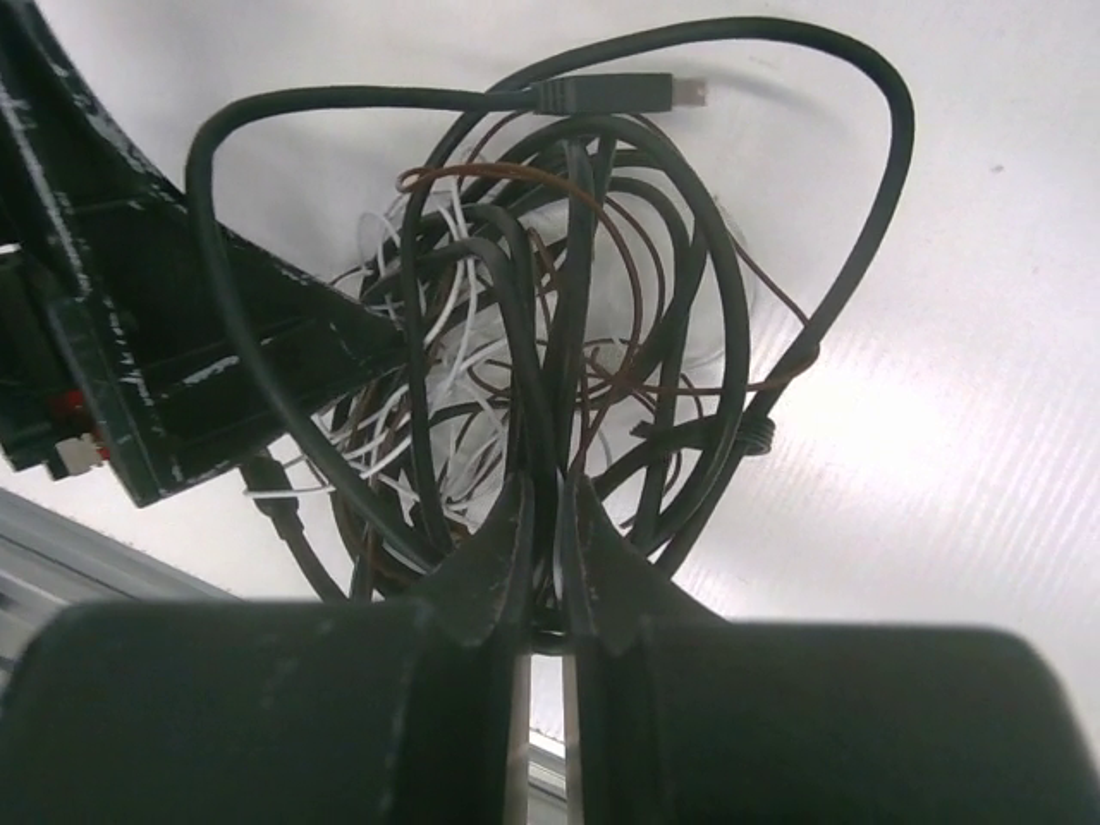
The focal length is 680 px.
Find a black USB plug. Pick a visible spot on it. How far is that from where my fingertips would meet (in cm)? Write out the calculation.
Where the fingertips would meet: at (552, 491), depth ≈ 14.9 cm
Black USB plug: at (643, 93), depth ≈ 24.3 cm
Forward = object depth − fingertip depth = 24.3 − 14.9 = 9.4 cm
Right of the fingertips ≈ 3.2 cm
Down from the fingertips ≈ -13.2 cm
Distance = √(forward² + right² + down²) = √(9.4² + 3.2² + (-13.2)²) = 16.5 cm
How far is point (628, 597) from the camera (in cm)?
8.3
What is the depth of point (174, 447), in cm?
15.3
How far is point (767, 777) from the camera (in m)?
0.030
